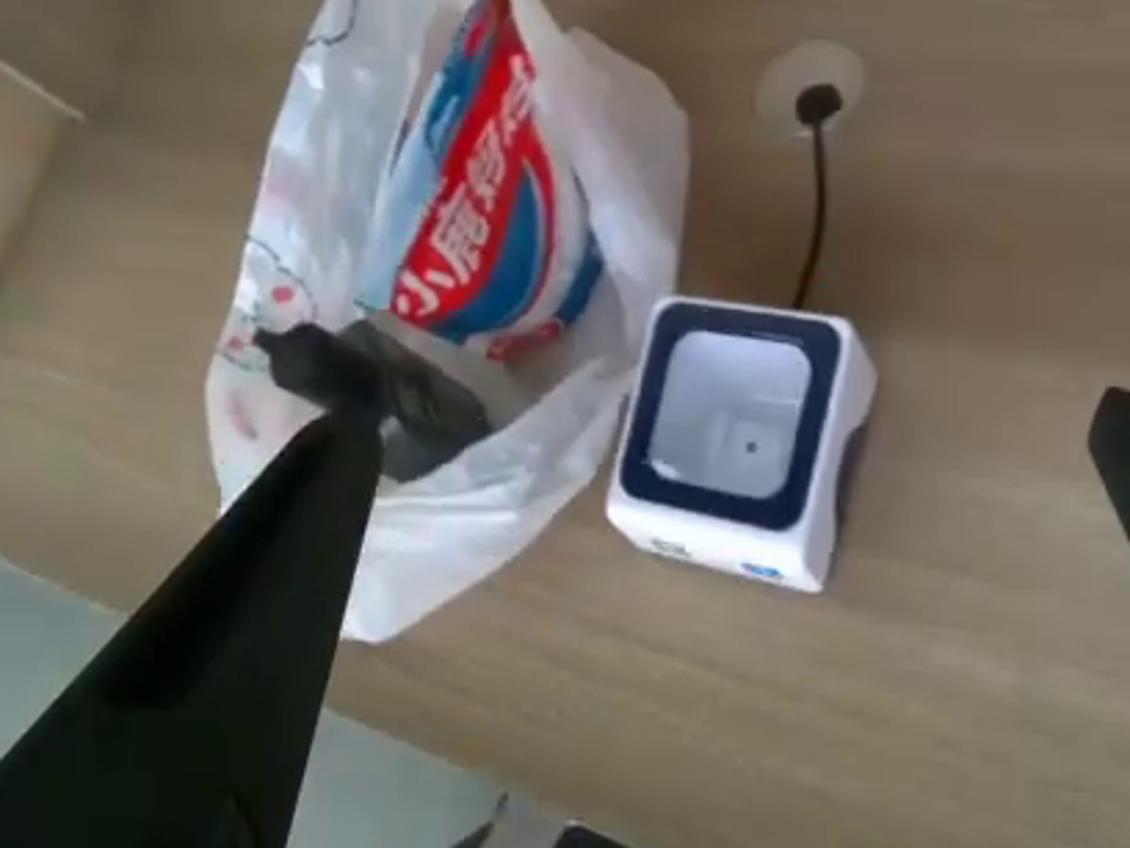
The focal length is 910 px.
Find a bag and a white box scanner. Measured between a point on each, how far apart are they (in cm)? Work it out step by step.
Bag: pixel (457, 517), depth ≈ 41.4 cm
White box scanner: pixel (758, 379), depth ≈ 39.2 cm
Gap across the image ≈ 14.8 cm
Depth gap = 41.4 - 39.2 = 2.2 cm
Distance = √(gap across the image² + depth gap²) = √(14.8² + 2.2²) = 15.0 cm
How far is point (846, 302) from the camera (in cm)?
45.8
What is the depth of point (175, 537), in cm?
55.2
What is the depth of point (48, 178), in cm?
70.1
